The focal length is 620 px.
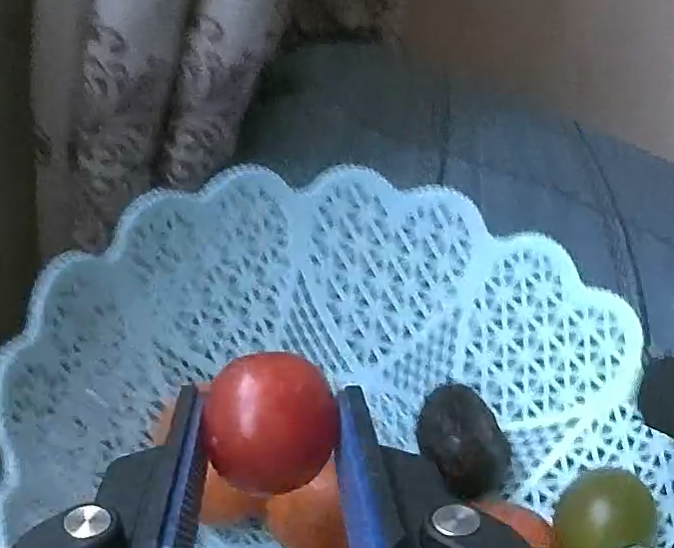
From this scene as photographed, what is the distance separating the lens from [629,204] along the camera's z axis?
16.04 inches

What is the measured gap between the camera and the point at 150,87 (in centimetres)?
21.5

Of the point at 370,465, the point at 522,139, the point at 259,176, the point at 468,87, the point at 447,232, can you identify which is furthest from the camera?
the point at 468,87

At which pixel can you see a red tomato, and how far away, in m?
[271, 435], 0.107 m

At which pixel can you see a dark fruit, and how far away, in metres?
(462, 448), 0.187 metres

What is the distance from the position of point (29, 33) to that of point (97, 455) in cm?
20.3

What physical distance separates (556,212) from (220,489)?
0.915 ft

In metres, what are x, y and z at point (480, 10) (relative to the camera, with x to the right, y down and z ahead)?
(0.273, -0.476, 1.035)

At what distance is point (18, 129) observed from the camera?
26.7 cm

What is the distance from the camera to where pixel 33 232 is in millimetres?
305

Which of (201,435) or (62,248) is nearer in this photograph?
(201,435)

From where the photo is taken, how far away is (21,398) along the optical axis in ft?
0.453

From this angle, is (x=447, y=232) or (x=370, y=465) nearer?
(x=370, y=465)

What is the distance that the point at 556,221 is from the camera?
1.155 feet

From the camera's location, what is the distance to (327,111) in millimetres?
361

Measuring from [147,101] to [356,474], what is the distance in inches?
6.85

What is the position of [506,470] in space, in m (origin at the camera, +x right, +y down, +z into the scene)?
(0.058, 0.066, 0.195)

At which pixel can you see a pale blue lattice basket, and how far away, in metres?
(524, 286), 0.235 metres

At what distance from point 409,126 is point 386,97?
42 millimetres

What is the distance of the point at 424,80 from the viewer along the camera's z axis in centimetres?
47.7
